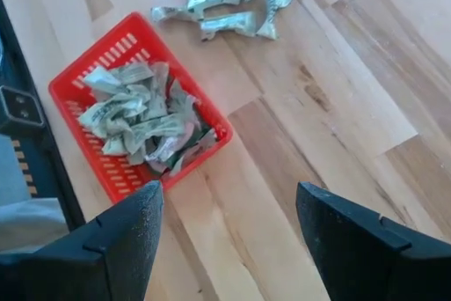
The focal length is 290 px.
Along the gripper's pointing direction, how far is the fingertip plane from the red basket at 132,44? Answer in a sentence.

In the pointing direction, the distance still to close between the jaws and the red basket at 132,44 is 20.1cm.

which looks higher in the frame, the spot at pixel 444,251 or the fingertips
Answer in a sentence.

The fingertips are higher in the frame.

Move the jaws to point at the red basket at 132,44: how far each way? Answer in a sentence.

The alignment correction needed for the red basket at 132,44 in the gripper's frame is 8.4cm left and 4.8cm up.

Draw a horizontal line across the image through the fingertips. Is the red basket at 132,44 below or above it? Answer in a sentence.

The red basket at 132,44 appears above the fingertips in the image.

